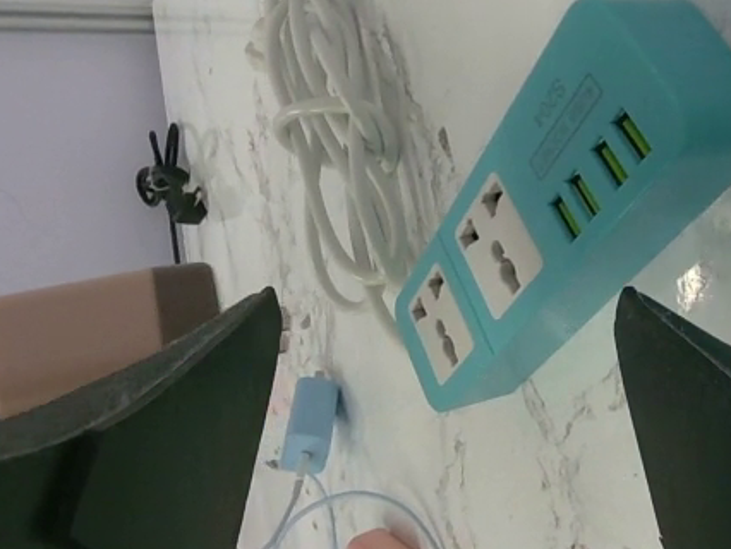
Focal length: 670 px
If this photo were rotated a quarter turn counterclockwise, would the plug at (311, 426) end up below or above the teal power strip?

Below.

If both were identical tools, which would look larger to this wrist camera, the plug or the teal power strip?

The teal power strip.

To place a caption next to the plug outside the gap between the plug and the gripper, should it sit to the left or right of the plug?

Left.

Pushing the teal power strip from its right side in the image, would it travel toward the edge or the middle of the photo?

The middle.

Ranked by vertical place in the image, with rank 1 nearest the top edge, which of the plug or the teal power strip has the lower-numbered rank?

The teal power strip.

